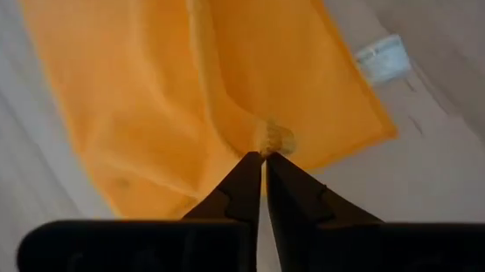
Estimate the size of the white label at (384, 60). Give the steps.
Real span ≈ 2.6 cm
Edges: (361, 71), (406, 51)
Span in pixels = sqrt((406 - 361)^2 + (71 - 51)^2) = 49 px
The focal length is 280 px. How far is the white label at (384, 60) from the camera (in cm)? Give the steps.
Depth = focal length * real span / span in pixels = 280 * 2.6 / 49 = 14.9 cm
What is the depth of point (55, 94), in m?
0.216
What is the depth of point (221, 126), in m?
0.170
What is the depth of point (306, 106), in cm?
17.1
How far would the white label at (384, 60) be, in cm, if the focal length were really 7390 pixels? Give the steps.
Depth = focal length * real span / span in pixels = 7390 * 2.6 / 49 = 392.1 cm
